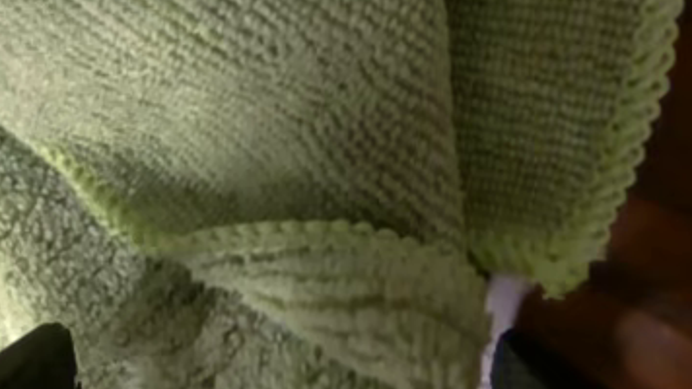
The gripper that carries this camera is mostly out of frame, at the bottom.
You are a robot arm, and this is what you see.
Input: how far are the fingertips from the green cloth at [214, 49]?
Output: 5.0cm
